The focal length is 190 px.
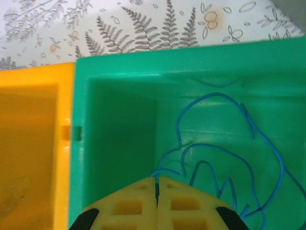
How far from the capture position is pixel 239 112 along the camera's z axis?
12.7 centimetres

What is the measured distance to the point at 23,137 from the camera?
0.174 meters

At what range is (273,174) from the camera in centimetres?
11.8

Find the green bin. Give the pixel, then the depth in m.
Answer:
[191,53], 0.065 m

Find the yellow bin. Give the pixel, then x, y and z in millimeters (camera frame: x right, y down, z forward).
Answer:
(33, 77), at (-67, -21, 103)

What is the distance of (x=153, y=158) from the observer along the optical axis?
0.484 ft

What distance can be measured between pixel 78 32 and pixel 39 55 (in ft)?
0.216

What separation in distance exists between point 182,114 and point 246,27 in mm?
75

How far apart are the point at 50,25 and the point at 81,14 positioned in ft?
0.157

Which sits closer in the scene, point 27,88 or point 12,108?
point 27,88

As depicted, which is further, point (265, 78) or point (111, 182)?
point (111, 182)

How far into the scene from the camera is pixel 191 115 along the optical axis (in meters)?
0.140

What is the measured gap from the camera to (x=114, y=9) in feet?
0.577

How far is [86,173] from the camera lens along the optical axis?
3.36 inches

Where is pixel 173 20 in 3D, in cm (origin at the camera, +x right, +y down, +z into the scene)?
(1.6, -7.6, 15.1)

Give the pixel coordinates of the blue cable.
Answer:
[215, 94]

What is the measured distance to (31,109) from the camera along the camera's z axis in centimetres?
17.8

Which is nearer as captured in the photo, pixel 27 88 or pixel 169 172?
pixel 27 88

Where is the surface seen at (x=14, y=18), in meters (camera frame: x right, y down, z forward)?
(-0.185, -0.127, 0.243)

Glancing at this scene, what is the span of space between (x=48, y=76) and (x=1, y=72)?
0.044 meters
